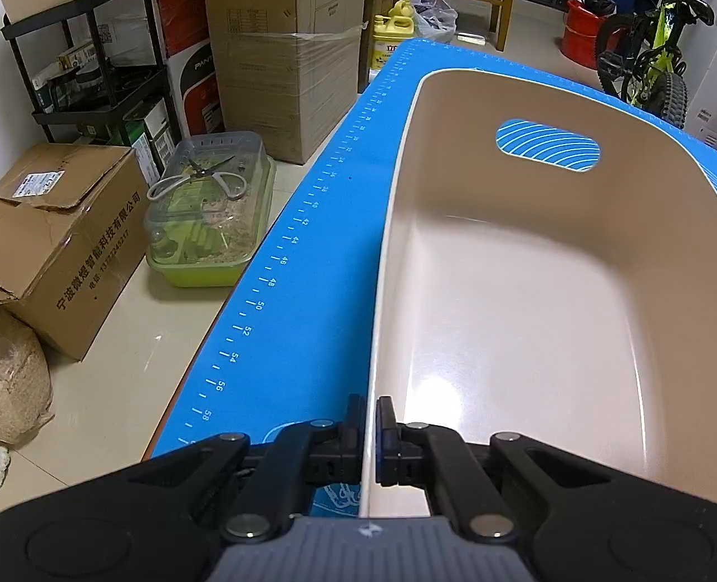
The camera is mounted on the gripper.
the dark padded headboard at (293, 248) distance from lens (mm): Not found.
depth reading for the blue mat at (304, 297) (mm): 270
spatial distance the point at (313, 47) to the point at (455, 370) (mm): 857
